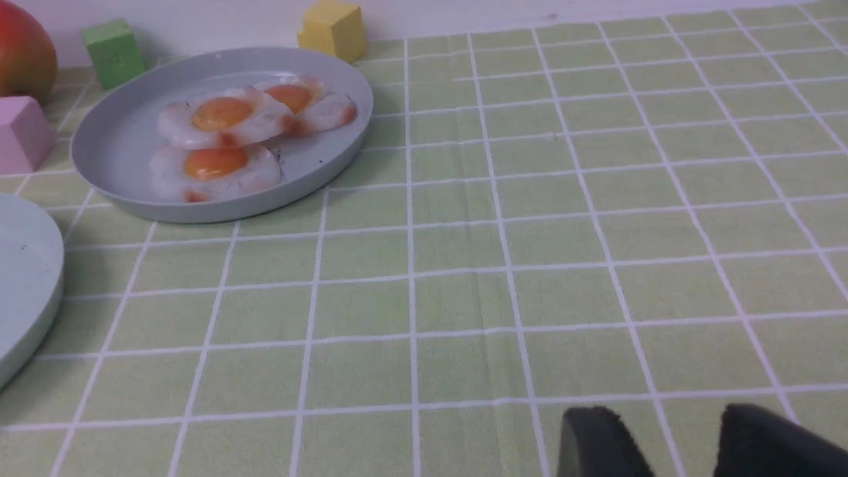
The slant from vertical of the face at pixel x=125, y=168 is 85 deg.
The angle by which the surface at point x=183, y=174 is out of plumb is 84 deg.
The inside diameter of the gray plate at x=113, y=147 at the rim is 18 cm.
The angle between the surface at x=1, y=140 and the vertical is 0 deg.
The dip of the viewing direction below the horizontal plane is 40 deg.
